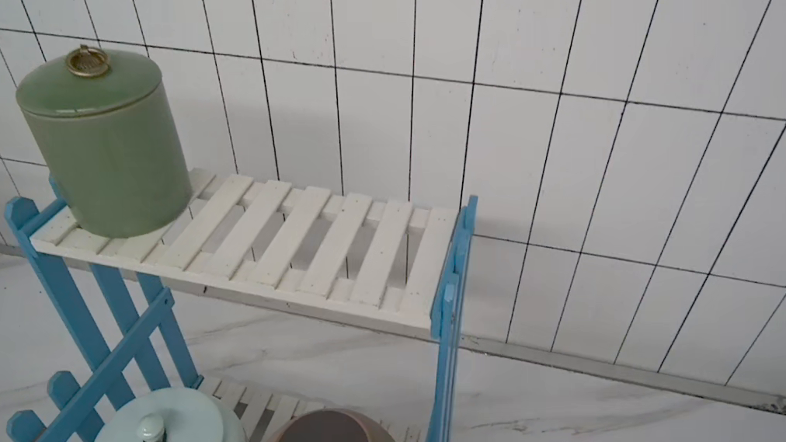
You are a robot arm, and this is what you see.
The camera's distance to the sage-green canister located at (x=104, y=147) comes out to 304mm.
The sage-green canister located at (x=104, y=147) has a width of 78mm.
